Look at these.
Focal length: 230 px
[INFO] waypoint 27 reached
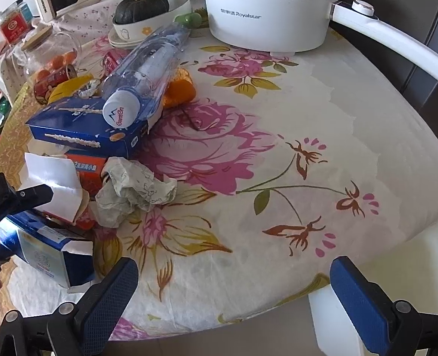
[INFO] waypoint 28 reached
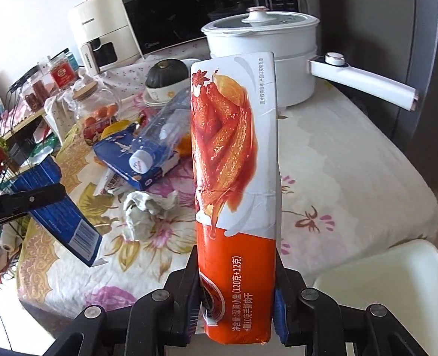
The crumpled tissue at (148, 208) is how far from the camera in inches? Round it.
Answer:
12
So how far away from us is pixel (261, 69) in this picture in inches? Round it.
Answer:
3
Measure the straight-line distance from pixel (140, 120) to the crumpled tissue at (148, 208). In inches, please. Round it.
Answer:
9
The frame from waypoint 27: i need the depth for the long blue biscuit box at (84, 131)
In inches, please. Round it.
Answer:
8
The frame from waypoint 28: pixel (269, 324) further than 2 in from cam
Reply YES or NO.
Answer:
YES.
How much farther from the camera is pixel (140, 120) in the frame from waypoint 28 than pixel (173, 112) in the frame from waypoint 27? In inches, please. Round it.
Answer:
7
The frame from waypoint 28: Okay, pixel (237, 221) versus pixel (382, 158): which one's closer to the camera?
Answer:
pixel (237, 221)
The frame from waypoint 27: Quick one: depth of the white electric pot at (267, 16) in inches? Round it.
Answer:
10
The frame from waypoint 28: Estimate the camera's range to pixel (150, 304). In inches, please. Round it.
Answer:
3
